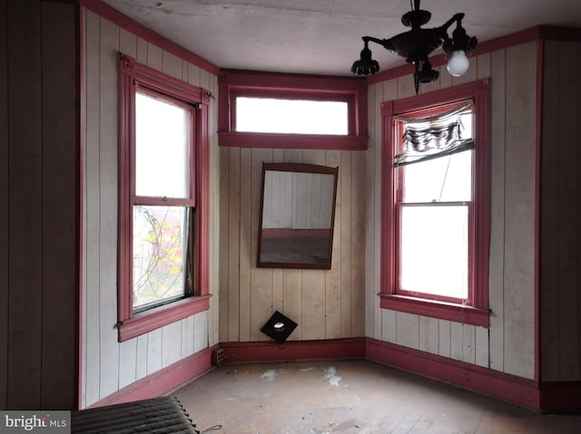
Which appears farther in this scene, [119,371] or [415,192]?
[415,192]

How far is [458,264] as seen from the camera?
3.04 metres

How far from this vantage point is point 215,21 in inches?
101

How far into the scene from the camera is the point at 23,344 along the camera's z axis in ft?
6.88

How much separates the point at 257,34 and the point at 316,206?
4.85 feet

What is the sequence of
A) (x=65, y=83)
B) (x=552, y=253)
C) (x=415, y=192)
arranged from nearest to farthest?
(x=65, y=83), (x=552, y=253), (x=415, y=192)

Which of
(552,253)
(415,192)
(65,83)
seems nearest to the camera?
(65,83)

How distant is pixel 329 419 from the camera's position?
2488 mm

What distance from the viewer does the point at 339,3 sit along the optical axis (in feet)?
7.61

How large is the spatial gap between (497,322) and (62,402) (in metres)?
2.85

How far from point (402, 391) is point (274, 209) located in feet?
5.84

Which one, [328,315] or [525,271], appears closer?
[525,271]

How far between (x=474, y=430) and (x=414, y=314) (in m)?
1.00

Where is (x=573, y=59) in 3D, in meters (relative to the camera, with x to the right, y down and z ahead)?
(1.91, -1.07, 2.61)

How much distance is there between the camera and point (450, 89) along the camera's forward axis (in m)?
3.01

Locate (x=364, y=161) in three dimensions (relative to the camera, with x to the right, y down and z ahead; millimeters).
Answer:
(687, -515, 3582)

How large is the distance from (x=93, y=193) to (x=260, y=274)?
1635mm

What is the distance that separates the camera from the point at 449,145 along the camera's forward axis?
3.04 meters

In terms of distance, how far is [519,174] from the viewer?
2689 millimetres

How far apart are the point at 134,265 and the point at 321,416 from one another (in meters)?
1.60

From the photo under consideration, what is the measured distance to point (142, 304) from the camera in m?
2.73

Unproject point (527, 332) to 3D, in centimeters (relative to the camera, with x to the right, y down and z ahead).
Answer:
(163, 79, 265)

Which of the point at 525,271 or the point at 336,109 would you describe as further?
the point at 336,109
